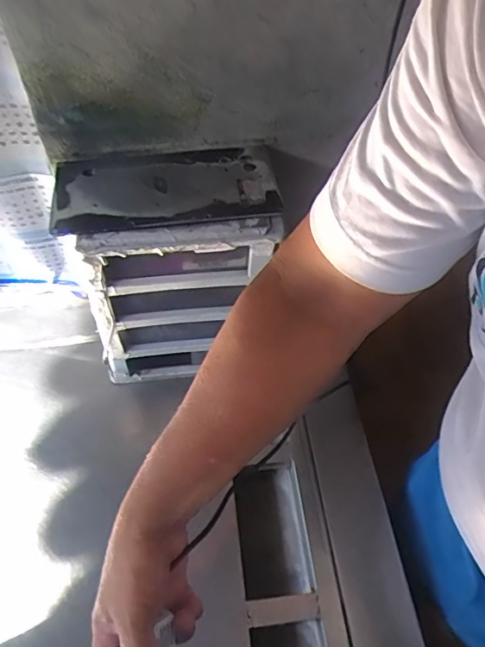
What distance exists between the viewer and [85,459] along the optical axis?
1.991 ft

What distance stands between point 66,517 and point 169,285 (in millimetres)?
290

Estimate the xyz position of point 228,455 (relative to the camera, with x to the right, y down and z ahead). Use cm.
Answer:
(-1.1, 9.8, 37.5)

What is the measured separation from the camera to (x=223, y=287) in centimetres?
56.1

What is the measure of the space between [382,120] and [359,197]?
43mm

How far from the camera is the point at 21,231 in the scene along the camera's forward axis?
2.245ft

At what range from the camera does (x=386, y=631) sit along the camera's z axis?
574mm

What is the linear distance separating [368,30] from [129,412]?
522mm

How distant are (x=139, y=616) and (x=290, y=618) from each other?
0.820 ft

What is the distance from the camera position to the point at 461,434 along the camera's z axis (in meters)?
0.362

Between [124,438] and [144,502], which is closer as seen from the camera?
[144,502]

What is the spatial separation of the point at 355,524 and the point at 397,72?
52.8 cm

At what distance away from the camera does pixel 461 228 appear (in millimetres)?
280

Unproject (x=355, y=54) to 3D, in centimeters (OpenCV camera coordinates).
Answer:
(11.7, -27.8, 52.0)

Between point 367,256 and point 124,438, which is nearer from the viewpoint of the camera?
point 367,256

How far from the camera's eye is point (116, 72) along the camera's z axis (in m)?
0.506

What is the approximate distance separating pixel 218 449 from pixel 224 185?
30.3 cm

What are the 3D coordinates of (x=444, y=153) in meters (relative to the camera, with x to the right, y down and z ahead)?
(0.101, -0.085, 0.252)

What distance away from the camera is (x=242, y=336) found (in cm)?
35.6

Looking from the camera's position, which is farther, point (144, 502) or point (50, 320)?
point (50, 320)

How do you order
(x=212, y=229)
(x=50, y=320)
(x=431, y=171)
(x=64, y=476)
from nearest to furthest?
1. (x=431, y=171)
2. (x=212, y=229)
3. (x=64, y=476)
4. (x=50, y=320)

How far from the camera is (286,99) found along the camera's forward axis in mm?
550

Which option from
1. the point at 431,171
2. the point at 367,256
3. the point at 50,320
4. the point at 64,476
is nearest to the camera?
the point at 431,171
